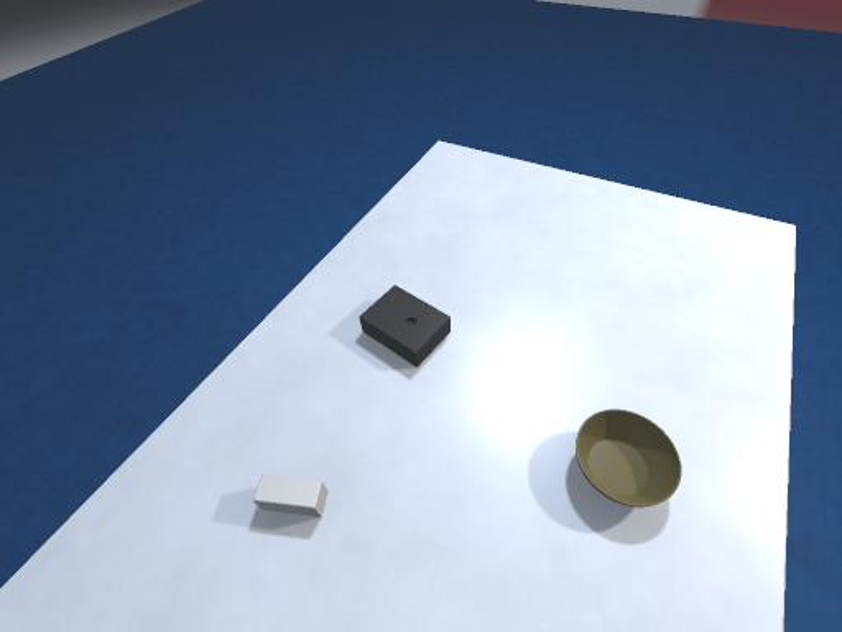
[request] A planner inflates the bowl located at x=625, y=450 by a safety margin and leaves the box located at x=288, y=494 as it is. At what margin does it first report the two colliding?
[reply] 8.4 in
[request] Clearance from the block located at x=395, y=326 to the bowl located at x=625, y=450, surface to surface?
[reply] 6.5 in
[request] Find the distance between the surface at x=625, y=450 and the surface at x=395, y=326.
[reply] 9.8 in
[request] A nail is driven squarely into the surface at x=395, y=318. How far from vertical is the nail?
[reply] 0°
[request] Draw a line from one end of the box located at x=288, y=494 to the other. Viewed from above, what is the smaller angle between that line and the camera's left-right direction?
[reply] 7°
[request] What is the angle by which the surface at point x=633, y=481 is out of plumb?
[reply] 89°
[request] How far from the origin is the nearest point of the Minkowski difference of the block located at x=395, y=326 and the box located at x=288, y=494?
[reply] 5.8 in
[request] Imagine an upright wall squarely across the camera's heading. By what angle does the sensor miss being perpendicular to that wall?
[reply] 40°
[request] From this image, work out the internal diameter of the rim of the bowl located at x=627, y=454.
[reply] 3.2 in
